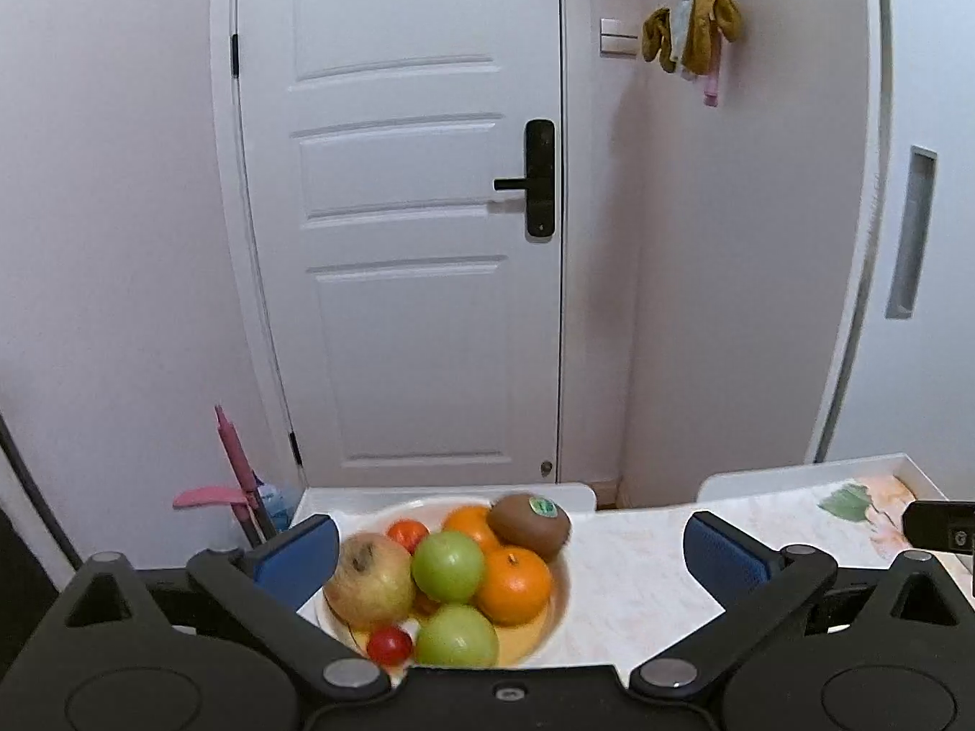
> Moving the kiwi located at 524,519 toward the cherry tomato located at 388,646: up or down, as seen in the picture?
down
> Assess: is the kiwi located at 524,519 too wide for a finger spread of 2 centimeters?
yep
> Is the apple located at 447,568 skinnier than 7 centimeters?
yep
